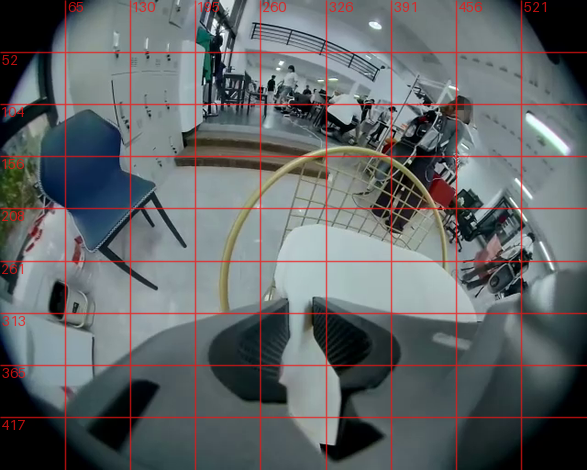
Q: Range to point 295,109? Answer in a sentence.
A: The distance between the camera and point 295,109 comes out to 115.0 inches.
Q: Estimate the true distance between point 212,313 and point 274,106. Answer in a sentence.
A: The distance of point 212,313 from point 274,106 is about 198.4 inches.
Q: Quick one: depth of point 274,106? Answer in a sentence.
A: The z-distance from the camera to point 274,106 is 128.2 inches.
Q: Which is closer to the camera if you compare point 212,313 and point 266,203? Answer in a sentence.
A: Comparing point 212,313 and point 266,203, the smaller distance from the camera belongs to point 212,313.
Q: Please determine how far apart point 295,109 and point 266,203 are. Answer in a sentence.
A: Measured point to point, point 295,109 and point 266,203 are 138.8 inches apart.
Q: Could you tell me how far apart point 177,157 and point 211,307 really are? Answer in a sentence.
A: Going straight from point 177,157 to point 211,307 covers 59.0 inches.
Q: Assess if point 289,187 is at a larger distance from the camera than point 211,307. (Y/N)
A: Y.
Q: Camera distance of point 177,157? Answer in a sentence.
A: Judging by eye, point 177,157 is 41.8 inches from the camera.
